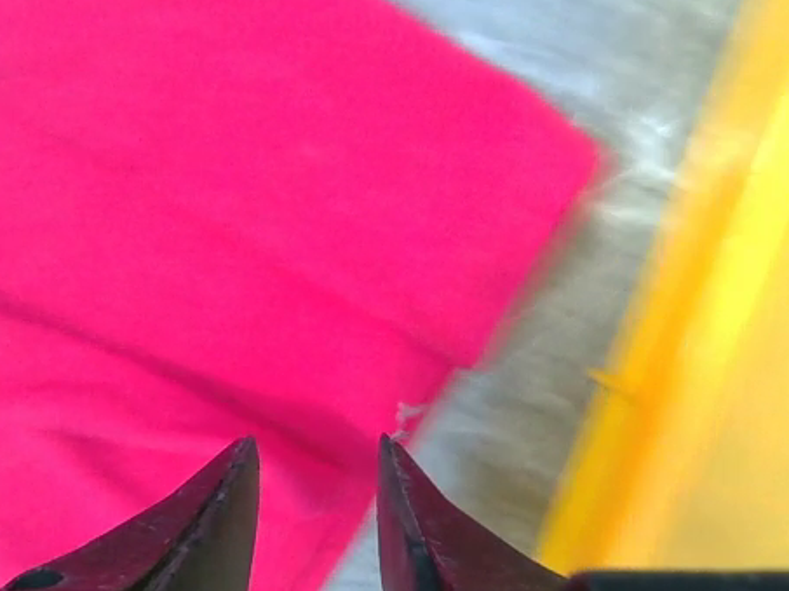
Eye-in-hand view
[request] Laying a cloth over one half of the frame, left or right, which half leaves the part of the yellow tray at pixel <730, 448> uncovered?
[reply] left
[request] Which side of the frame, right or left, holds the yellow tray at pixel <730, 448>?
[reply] right
